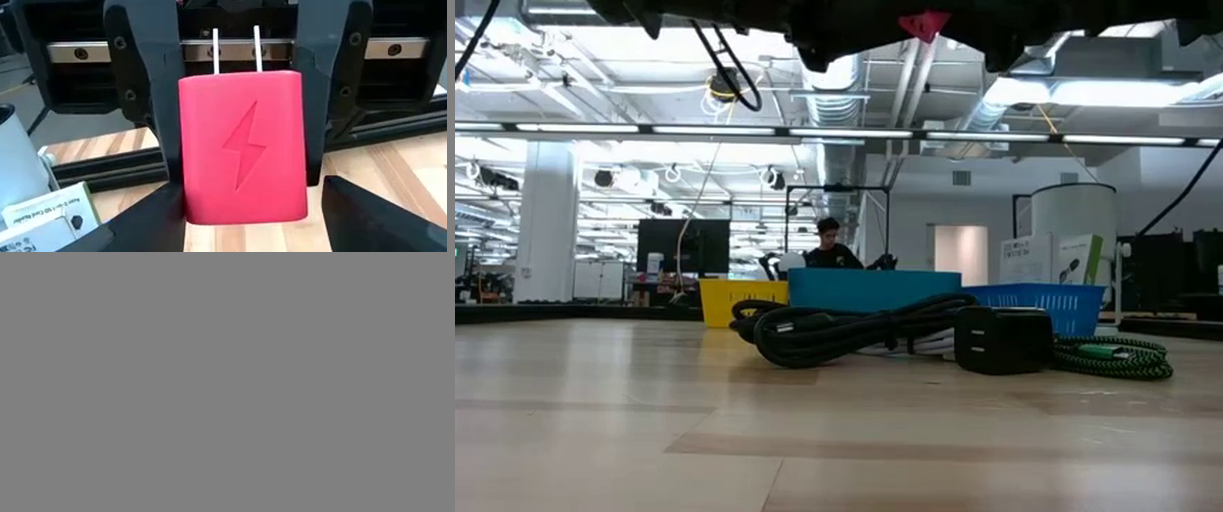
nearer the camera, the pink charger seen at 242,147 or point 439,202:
the pink charger seen at 242,147
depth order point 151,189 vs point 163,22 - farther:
point 151,189
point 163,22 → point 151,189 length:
450 millimetres
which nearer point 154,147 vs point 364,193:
point 364,193
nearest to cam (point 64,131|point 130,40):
point 130,40
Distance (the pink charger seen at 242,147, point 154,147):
551 millimetres
